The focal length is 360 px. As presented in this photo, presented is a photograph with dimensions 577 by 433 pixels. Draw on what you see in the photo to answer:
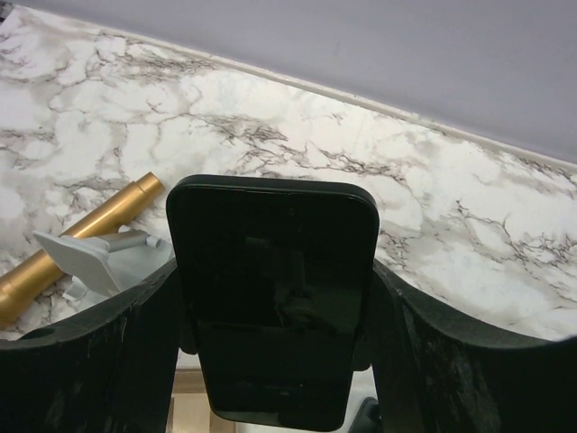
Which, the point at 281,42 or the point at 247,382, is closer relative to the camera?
the point at 247,382

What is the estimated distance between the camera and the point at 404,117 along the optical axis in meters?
0.425

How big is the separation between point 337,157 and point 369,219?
30.9 cm

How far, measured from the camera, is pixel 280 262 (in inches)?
4.92

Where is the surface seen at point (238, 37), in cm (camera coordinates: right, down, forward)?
(-6.4, -22.0, 42.7)

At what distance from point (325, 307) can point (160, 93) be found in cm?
40.5

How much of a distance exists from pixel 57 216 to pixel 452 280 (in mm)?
441

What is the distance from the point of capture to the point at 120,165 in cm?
41.6

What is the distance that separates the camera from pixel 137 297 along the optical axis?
10.0 centimetres

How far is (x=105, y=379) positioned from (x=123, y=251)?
1.054 ft

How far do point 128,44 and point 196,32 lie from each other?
0.335 ft

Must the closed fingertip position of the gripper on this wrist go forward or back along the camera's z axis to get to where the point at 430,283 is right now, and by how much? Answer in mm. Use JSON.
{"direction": "forward", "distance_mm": 217}

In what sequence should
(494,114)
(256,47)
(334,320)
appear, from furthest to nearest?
(256,47) > (494,114) > (334,320)

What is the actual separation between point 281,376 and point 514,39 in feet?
1.088

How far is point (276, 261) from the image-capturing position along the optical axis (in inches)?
4.92

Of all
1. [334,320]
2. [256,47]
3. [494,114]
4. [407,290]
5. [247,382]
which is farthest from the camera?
[256,47]

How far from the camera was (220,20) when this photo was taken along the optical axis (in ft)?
1.347

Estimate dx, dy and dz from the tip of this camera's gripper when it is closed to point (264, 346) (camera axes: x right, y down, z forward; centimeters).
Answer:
(-0.5, 3.5, 0.2)

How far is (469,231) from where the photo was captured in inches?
14.99

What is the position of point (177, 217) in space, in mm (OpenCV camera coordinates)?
(-38, 0, 118)

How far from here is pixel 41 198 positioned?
0.407m

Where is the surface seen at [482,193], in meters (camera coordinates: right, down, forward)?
(0.214, -0.028, 0.393)

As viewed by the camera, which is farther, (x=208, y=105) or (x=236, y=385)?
(x=208, y=105)

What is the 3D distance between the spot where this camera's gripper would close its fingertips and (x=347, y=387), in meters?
0.068

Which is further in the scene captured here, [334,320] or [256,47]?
[256,47]

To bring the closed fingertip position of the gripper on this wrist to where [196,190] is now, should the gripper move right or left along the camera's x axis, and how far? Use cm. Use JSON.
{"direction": "left", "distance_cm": 2.4}

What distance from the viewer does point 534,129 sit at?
15.31 inches
